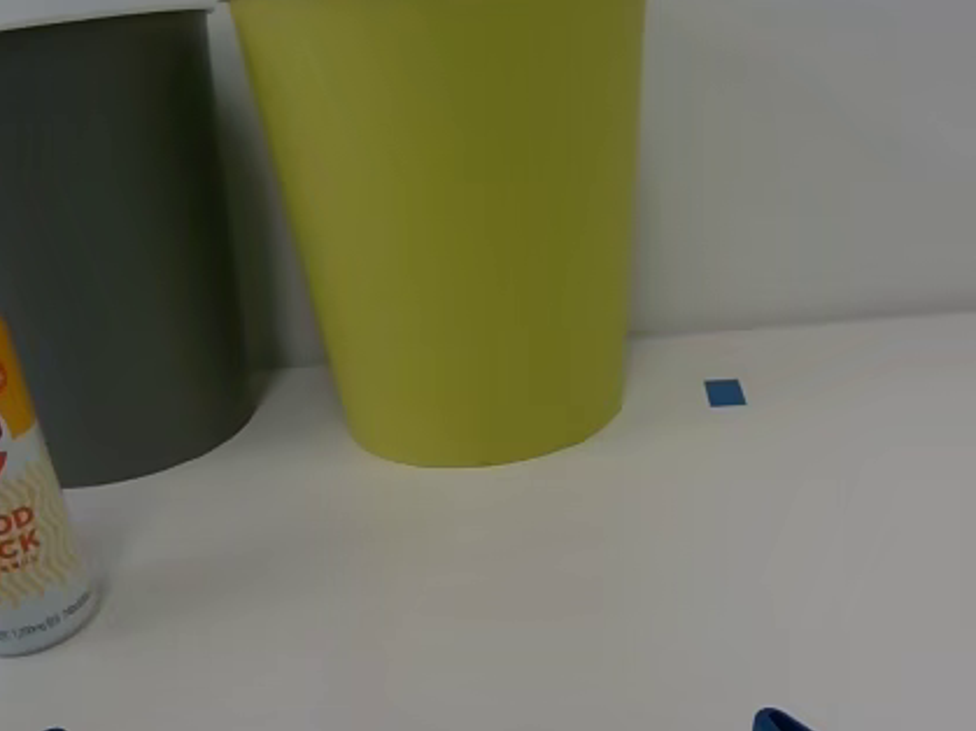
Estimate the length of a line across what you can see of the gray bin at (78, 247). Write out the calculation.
Actual size ≈ 22.8 cm
Edge pixels: (23, 30), (86, 484)
Size in the image = sqrt((86 - 23)^2 + (484 - 30)^2) = 458 px
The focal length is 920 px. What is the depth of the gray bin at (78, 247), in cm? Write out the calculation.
Distance = focal length * actual size / size in the image = 920 * 22.8 / 458 = 45.8 cm
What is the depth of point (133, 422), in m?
0.496
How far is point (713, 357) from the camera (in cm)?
55.8
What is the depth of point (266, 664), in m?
0.342
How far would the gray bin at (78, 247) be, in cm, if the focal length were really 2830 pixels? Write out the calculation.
Distance = focal length * actual size / size in the image = 2830 * 22.8 / 458 = 140.9 cm
